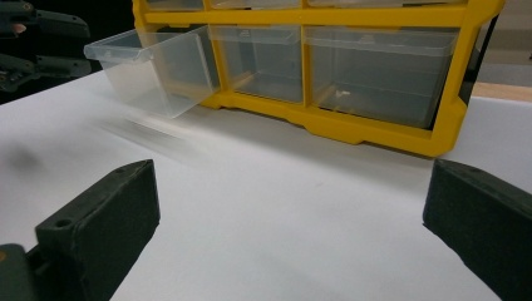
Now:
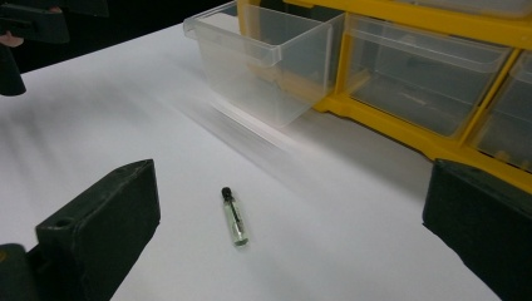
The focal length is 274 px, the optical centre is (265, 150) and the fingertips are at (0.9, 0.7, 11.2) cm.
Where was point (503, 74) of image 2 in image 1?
[303, 45]
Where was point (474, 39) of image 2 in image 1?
[280, 25]
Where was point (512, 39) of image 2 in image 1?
[295, 19]
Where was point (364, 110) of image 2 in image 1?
[243, 98]
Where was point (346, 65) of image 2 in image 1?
[223, 67]
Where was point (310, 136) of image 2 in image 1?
[204, 125]
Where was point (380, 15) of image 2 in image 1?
[230, 21]
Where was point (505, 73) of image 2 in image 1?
[303, 44]
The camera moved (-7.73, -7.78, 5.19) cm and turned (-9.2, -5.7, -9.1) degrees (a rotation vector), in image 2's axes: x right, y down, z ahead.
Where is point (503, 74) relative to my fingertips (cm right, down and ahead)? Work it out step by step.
Same point in image 1: (303, 45)
Lens distortion: small
Without the rotation = (303, 45) rotated by (9.2, 5.7, 9.1) degrees = (357, -2)
Shift in x = 357 - 503 = -146 px
Pixels from centre = 357 - 265 = 92 px
Depth = (focal length * move right - pixels from centre * move ahead) / shift = (274 * (-7.73) - 92 * 5.19) / (-146) = (-2118.02 - 477.48) / (-146) = -2595.5 / (-146) = 17.8 cm
Right of the camera ≈ 15.7 cm
Down from the camera ≈ -5.0 cm
Offset = (right, down, depth) - fingertips = (15.7, -5.0, 17.8) - (0.9, 0.7, 11.2) = (14.8, -5.7, 6.6) cm
Between the fingers? no
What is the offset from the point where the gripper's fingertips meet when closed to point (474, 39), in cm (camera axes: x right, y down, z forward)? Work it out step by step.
Same point in image 1: (280, 25)
Lens distortion: small
Without the rotation = (280, 25) rotated by (9.2, 5.7, 9.1) degrees = (336, -28)
Shift in x = 336 - 474 = -138 px
Pixels from centre = 336 - 265 = 71 px
Depth = (focal length * move right - pixels from centre * move ahead) / shift = (274 * (-7.73) - 71 * 5.19) / (-138) = (-2118.02 - 368.49) / (-138) = -2486.51 / (-138) = 18.0 cm
Right of the camera ≈ 13.9 cm
Down from the camera ≈ -7.4 cm
Offset = (right, down, depth) - fingertips = (13.9, -7.4, 18.0) - (0.9, 0.7, 11.2) = (13.0, -8.1, 6.8) cm
Between the fingers? no
